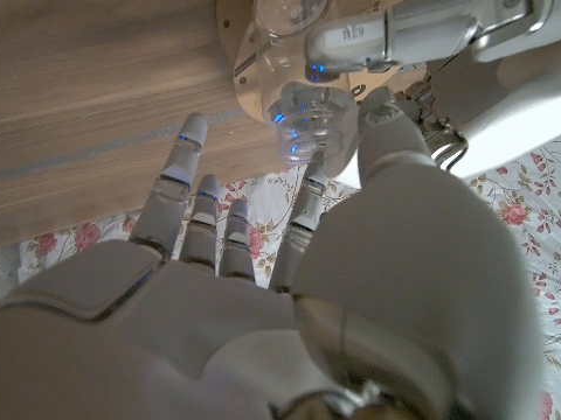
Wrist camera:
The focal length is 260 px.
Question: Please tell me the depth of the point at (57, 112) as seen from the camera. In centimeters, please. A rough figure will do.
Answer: 29 centimeters

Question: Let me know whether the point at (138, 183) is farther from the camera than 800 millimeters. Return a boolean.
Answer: false

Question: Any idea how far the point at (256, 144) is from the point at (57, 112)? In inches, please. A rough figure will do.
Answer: 12 inches

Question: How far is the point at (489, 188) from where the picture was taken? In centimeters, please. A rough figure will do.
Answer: 71 centimeters

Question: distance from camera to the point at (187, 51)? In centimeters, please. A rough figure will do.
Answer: 27 centimeters

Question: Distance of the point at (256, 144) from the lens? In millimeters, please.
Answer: 496 millimeters

